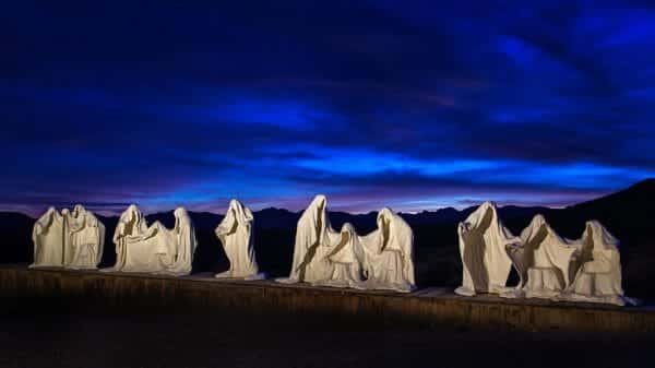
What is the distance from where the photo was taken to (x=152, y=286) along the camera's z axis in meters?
16.0

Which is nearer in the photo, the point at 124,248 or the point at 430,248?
the point at 124,248

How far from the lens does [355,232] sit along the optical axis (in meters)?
14.2

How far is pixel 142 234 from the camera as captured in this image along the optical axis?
1788cm

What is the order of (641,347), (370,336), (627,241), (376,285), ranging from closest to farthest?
(641,347) < (370,336) < (376,285) < (627,241)

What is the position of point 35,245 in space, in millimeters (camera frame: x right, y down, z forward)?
(-9801, 2052, 20391)

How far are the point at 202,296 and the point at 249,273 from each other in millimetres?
1306

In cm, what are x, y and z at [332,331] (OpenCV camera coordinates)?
(9, 284, 1171)

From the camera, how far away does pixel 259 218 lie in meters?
44.8

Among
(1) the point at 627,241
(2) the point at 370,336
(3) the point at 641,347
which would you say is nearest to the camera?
(3) the point at 641,347

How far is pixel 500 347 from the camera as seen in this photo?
9.50 m

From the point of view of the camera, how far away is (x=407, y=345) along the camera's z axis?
9.98m

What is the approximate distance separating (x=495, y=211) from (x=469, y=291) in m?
1.73

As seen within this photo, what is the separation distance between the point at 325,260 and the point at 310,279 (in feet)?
2.01

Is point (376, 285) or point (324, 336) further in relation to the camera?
point (376, 285)

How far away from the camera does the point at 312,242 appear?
48.1 feet

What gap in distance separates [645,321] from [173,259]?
12.0 meters

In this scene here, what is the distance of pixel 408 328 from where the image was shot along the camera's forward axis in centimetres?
1165

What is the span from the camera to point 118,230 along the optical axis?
724 inches

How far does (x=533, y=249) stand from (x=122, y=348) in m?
8.04

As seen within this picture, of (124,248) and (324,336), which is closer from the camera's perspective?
(324,336)

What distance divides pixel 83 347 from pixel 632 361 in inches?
350

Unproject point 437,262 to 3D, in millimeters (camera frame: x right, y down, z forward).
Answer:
(4117, 2949, 22797)
